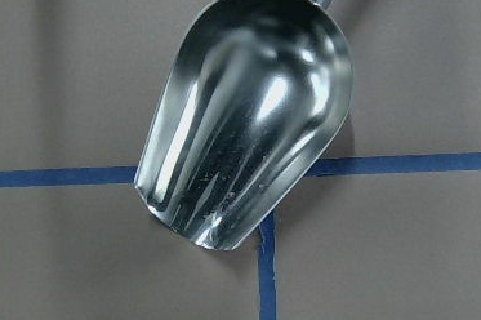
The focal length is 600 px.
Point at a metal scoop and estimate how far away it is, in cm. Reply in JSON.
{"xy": [253, 105], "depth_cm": 32.9}
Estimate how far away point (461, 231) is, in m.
0.342
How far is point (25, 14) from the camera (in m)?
0.366
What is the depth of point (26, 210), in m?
0.360
